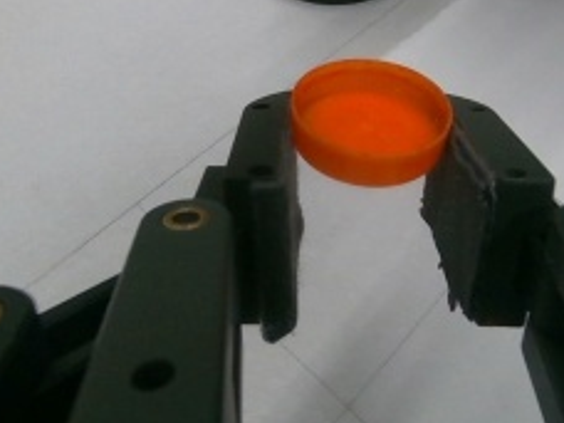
Q: How far should the jaws open to grab the orange cap at (372, 122)? A rough figure will do.
A: 32 millimeters
Q: Quick one: depth of the orange cap at (372, 122)? A rough figure will do.
A: 112 millimeters
